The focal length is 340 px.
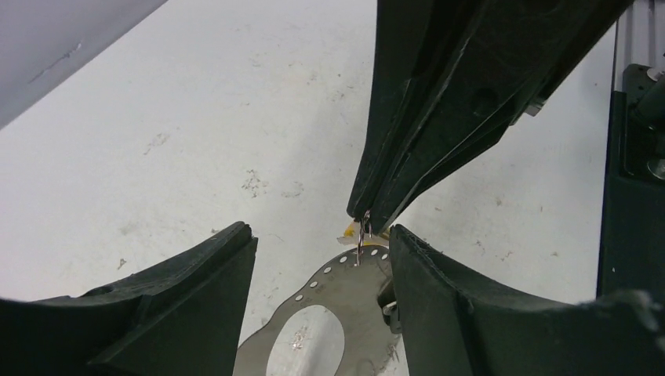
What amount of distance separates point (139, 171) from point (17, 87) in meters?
0.28

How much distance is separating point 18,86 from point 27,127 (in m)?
0.10

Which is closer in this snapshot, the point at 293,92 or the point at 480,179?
the point at 480,179

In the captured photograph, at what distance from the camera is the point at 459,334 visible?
0.06 m

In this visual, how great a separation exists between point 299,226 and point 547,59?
0.28 m

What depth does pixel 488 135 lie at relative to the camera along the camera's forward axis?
0.512 ft

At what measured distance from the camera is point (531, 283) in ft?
1.01

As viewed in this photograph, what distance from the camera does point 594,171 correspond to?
371 millimetres

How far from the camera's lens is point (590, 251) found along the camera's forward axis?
323 mm

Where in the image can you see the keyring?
(361,241)

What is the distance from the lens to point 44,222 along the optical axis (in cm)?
36.3

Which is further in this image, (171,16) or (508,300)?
(171,16)

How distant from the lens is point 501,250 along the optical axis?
32.8 centimetres

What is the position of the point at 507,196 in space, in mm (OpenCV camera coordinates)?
(189, 4, 359)

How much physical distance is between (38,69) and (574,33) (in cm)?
66.3

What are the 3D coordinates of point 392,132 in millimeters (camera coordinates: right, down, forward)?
(24, -23, 130)

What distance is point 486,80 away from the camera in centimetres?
10.2

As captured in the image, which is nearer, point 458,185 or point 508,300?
point 508,300
